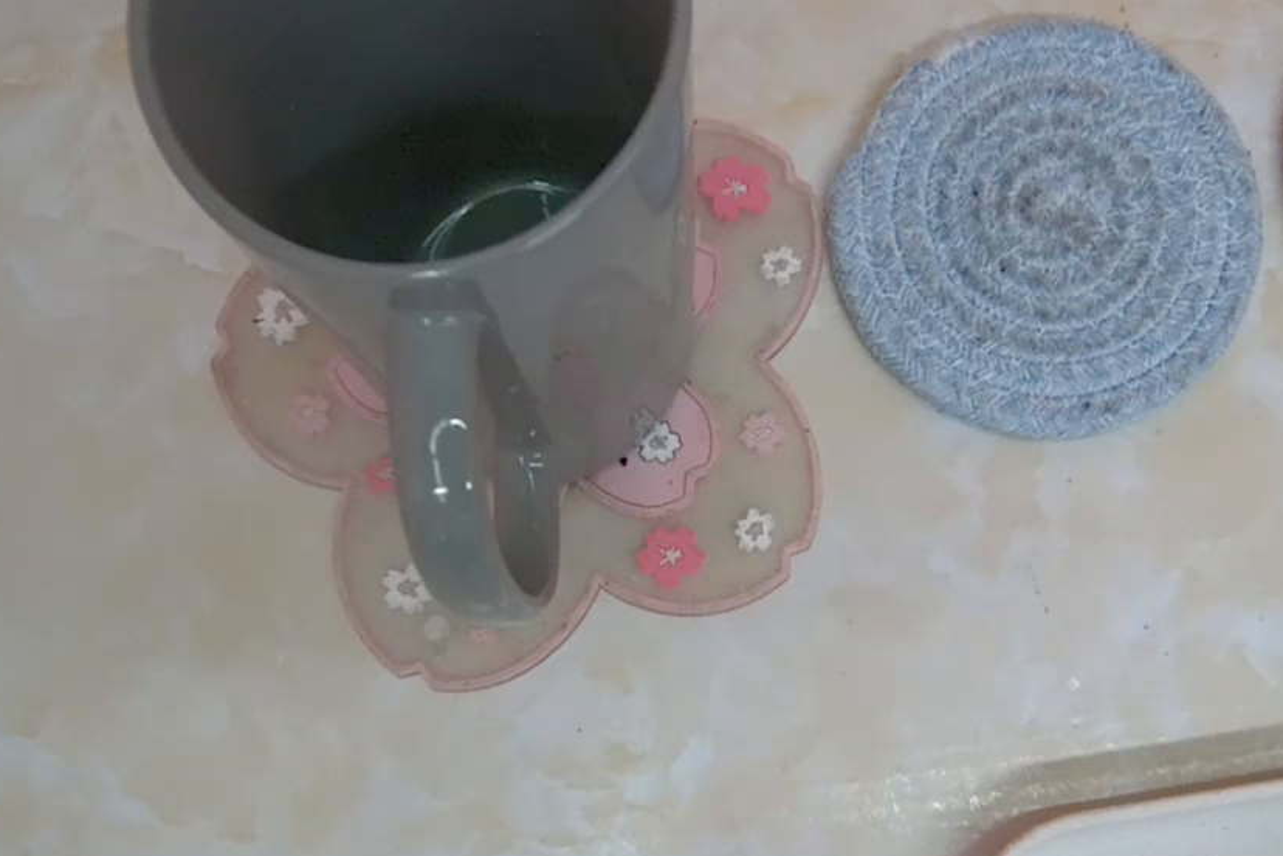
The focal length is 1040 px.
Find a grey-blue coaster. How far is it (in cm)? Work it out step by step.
Position in the image: (1042, 202)
Opposite edges: (941, 410), (1160, 53)
Size in the image = √((1160 - 941)² + (410 - 53)²) = 419 px
Physical size ≈ 10.8 cm
Distance = focal length · physical size / size in the image = 1040 · 10.8 / 419 = 26.8 cm
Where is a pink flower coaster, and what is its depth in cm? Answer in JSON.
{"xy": [690, 526], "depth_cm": 25.5}
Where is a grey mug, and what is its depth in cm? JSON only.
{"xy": [411, 28], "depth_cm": 20.1}
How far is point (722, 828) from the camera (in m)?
0.243
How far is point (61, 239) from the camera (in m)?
0.266
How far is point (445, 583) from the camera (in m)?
0.164
